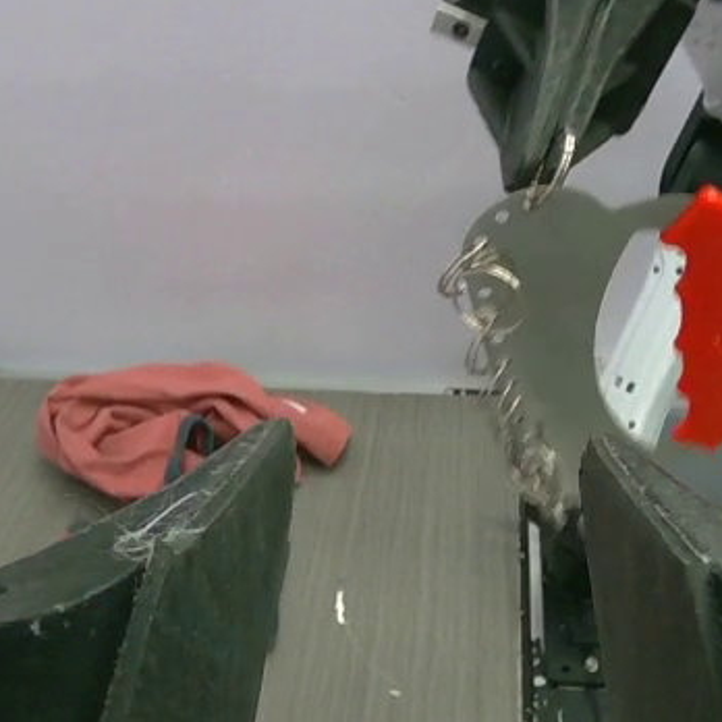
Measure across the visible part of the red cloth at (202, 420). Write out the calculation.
Physical span ≈ 25.8 cm
Edges: (41, 448), (313, 402)
Span in pixels = sqrt((313 - 41)^2 + (448 - 402)^2) = 276 px
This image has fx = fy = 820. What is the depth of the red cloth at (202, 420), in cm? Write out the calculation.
Depth = focal length * physical span / span in pixels = 820 * 25.8 / 276 = 76.7 cm
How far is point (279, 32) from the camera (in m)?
0.734
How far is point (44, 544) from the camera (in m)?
0.730
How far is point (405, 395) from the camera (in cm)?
89.6
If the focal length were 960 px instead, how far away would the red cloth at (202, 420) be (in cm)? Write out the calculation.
Depth = focal length * physical span / span in pixels = 960 * 25.8 / 276 = 89.7 cm
